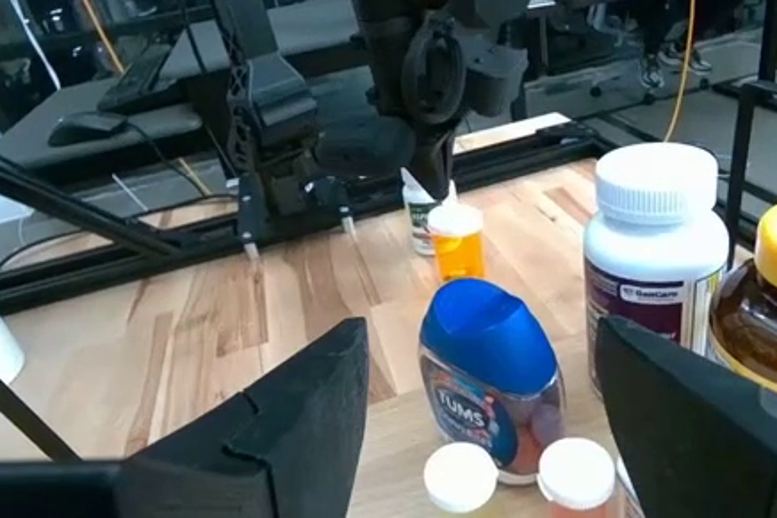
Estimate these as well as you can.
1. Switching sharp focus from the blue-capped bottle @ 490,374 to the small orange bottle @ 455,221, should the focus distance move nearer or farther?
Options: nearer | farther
farther
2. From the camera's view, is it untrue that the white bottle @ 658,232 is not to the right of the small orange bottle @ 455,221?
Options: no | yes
yes
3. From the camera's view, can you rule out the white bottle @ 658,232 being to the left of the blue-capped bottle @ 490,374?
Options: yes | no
yes
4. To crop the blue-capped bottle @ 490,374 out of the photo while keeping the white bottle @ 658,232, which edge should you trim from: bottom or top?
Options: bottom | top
bottom
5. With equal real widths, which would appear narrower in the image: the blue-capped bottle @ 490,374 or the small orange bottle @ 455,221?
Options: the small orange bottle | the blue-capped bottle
the small orange bottle
